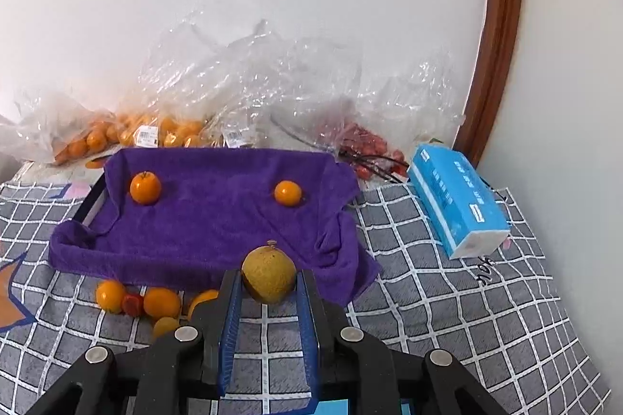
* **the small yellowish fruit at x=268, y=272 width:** 2.3 centimetres
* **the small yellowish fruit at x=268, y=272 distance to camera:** 11.3 centimetres
